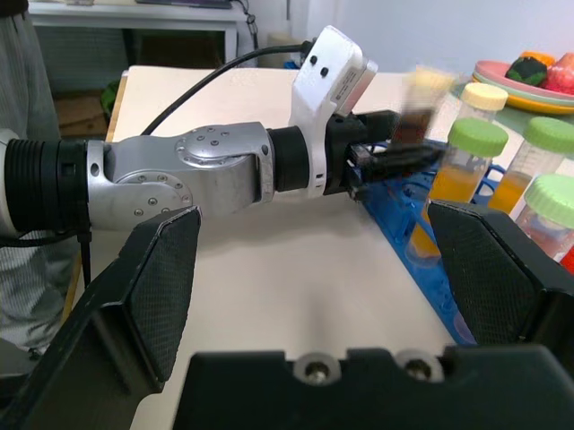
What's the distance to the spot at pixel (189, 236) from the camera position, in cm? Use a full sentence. The range from the camera to the spot at pixel (189, 236) is 9.4 cm.
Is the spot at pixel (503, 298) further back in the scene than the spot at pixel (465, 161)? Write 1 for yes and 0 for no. 0
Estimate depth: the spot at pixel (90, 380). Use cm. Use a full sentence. In camera coordinates, the spot at pixel (90, 380) has a depth of 5.7 cm.
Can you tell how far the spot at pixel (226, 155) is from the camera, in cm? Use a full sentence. As far as I can tell, the spot at pixel (226, 155) is 21.4 cm from the camera.
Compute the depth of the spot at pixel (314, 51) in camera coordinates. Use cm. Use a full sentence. From where the picture was taken, the spot at pixel (314, 51) is about 22.2 cm away.
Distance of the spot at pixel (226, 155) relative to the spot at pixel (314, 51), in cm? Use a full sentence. The 3D distance between the spot at pixel (314, 51) and the spot at pixel (226, 155) comes to 8.6 cm.
